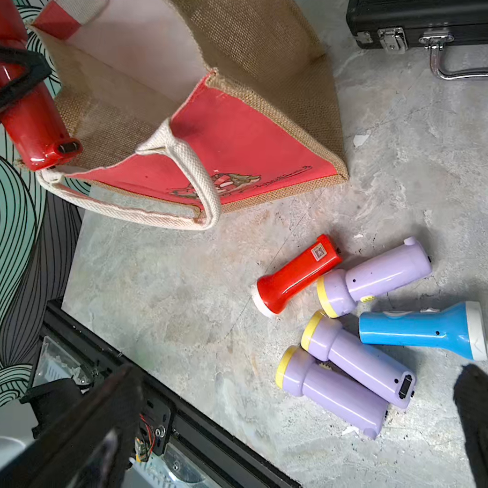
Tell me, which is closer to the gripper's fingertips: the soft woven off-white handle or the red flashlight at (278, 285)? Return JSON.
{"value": "soft woven off-white handle"}
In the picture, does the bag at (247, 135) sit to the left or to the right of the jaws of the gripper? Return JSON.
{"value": "left"}
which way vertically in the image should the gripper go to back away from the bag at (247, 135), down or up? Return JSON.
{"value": "down"}
